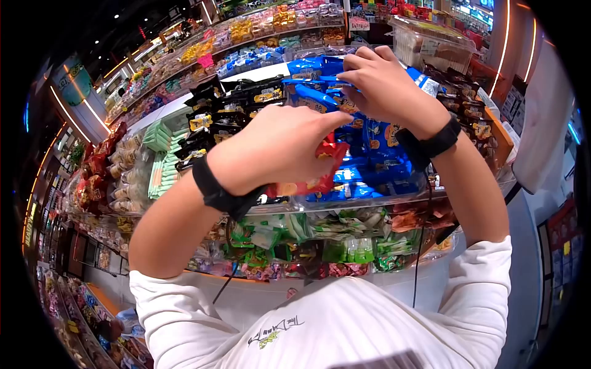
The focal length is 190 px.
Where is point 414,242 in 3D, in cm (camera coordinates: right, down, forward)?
(54.1, 26.4, 76.7)

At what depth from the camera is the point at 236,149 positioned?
16.6 centimetres

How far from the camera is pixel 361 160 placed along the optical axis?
14.06 inches

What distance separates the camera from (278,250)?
86.3 cm

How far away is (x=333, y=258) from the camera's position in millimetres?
791

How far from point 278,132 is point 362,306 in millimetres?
315

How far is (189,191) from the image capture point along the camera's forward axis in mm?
156

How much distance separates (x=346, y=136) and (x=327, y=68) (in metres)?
0.153

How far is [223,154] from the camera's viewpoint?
0.544 feet

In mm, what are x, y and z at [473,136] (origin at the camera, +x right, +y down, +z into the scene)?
(385, -116, 279)

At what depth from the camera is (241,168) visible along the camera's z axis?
0.160 meters

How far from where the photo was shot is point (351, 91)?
0.259m

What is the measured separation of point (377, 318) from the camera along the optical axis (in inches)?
8.83

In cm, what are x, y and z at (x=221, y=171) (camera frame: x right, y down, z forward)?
(-7.4, -1.4, 16.0)
